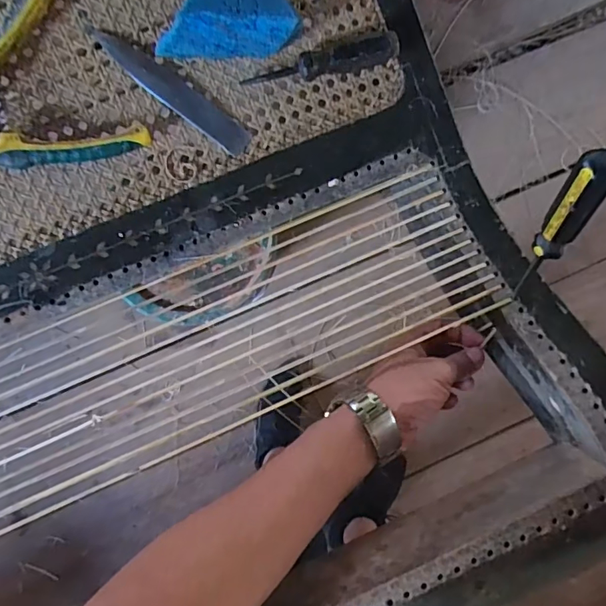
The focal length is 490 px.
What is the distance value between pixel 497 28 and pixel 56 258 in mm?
1213

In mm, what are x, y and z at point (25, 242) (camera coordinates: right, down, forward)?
(-225, -49, 398)

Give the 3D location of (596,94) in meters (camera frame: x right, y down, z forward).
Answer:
(0.740, -0.525, 1.239)

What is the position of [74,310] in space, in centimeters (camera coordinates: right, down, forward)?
(-19.1, 0.6, 41.0)

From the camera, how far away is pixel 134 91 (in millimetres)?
395

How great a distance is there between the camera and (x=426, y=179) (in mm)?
440

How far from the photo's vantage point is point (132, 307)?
40.8 centimetres

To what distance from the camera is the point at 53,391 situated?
0.410 meters

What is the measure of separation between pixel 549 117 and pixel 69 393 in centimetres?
126.4

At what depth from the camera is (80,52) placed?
38.6 cm

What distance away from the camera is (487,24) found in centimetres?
117.6

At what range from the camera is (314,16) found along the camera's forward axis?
0.407 meters

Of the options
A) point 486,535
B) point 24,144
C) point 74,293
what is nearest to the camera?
point 486,535

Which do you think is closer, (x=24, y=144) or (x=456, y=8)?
(x=24, y=144)

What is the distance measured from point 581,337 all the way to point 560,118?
1066 millimetres

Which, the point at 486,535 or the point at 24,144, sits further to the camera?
the point at 24,144

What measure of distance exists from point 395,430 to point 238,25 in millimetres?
328

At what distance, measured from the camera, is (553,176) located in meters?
1.223

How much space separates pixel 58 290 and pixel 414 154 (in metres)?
0.327

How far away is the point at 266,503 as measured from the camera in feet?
1.081

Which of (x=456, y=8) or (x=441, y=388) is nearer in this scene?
(x=441, y=388)

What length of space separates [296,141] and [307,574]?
346 millimetres

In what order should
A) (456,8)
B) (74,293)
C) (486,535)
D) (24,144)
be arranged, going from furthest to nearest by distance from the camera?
(456,8) → (74,293) → (24,144) → (486,535)
